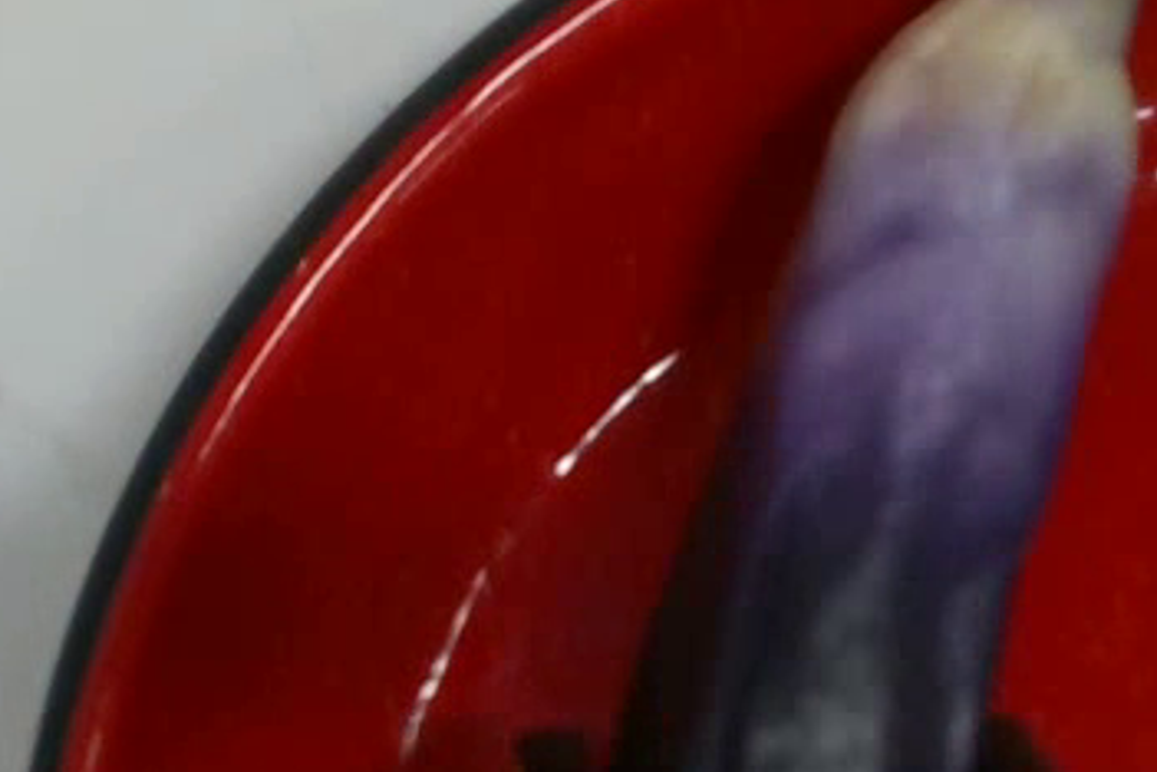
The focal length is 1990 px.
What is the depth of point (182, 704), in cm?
18.4
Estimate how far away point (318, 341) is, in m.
0.18
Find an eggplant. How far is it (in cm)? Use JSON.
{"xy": [815, 687], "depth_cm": 18.2}
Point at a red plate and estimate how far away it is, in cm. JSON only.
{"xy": [397, 526], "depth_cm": 19.8}
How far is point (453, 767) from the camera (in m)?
0.20
